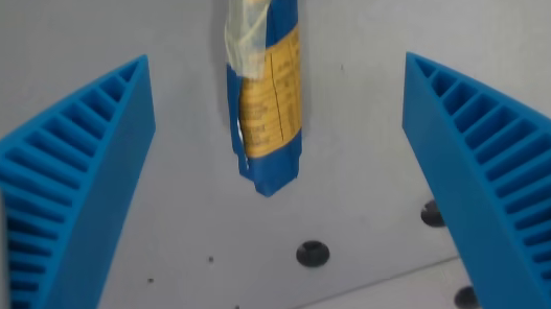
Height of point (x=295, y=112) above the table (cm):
2
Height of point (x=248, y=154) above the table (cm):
4
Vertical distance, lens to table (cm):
28
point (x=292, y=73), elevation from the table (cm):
2
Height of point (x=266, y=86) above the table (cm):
4
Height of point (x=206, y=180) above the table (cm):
0
